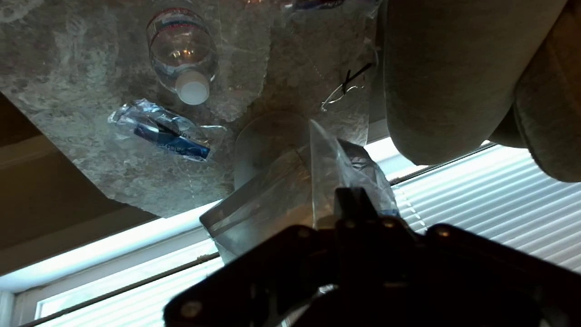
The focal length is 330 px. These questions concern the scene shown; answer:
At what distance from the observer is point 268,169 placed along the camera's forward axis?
44.6 cm

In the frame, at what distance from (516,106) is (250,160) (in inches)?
16.90

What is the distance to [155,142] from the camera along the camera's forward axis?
48.9 cm

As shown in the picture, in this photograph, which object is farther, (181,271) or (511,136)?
(181,271)

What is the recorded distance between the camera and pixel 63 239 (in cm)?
80.4

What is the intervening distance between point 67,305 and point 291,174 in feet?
2.231

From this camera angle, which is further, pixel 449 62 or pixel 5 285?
pixel 5 285

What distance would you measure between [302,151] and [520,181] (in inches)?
25.86

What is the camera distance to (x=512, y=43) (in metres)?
0.452

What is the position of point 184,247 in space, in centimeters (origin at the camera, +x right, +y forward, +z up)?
(-26.9, 82.6, -20.2)

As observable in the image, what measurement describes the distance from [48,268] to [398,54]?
0.885 metres

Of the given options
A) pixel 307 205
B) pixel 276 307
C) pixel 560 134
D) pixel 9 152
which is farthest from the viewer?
pixel 9 152

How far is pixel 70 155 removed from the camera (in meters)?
0.519

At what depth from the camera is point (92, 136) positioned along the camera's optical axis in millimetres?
508

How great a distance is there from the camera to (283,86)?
56.0cm

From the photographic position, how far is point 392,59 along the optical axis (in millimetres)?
548

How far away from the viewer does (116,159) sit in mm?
554

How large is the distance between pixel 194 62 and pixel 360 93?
0.387 metres

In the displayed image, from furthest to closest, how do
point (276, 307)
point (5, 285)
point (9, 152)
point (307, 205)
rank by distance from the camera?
point (9, 152), point (5, 285), point (307, 205), point (276, 307)

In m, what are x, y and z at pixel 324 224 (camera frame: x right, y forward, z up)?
(0.016, 0.166, -0.029)

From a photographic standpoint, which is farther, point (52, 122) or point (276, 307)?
point (52, 122)

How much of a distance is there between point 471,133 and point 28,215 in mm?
1090

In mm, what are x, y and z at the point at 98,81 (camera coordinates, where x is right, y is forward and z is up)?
(-264, 451, 115)
